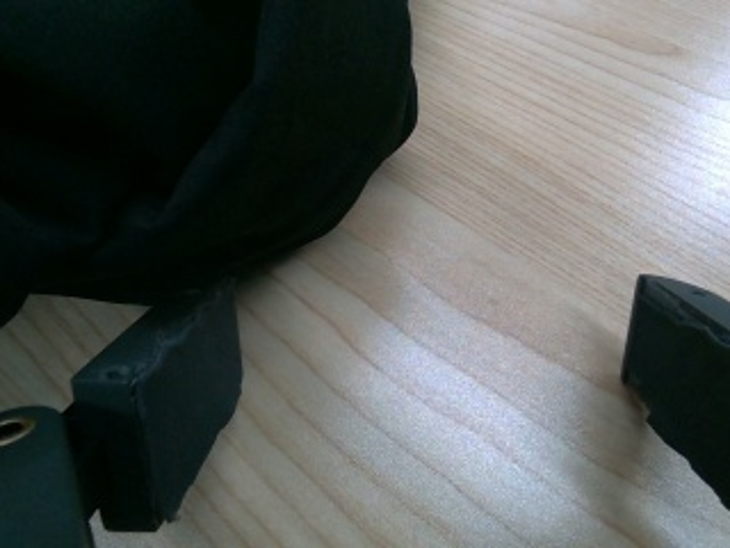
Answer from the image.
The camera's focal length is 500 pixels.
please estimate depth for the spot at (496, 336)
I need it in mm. 106 mm
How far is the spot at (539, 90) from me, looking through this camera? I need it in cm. 14.1 cm
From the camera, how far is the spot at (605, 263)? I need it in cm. 11.3 cm
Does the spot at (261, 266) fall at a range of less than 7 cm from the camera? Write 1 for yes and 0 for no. 0
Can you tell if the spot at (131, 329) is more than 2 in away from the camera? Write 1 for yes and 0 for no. 1
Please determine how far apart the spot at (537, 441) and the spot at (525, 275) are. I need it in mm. 37 mm
